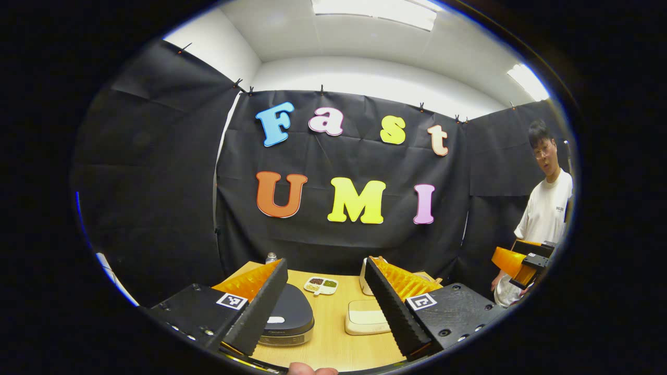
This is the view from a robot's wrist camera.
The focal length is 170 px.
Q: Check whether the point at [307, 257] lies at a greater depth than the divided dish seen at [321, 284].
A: Yes
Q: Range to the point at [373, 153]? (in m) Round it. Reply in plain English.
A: Roughly 0.97 m from the viewpoint.
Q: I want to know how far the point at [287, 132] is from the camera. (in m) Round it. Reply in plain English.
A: 0.95 m from the camera.
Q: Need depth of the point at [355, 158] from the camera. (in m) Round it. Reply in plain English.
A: The camera is 0.97 m from the point at [355, 158].
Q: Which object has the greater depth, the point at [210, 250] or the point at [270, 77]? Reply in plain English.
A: The point at [270, 77] is more distant.
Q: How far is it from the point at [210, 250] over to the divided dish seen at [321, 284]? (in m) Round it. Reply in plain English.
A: Close to 0.74 m.
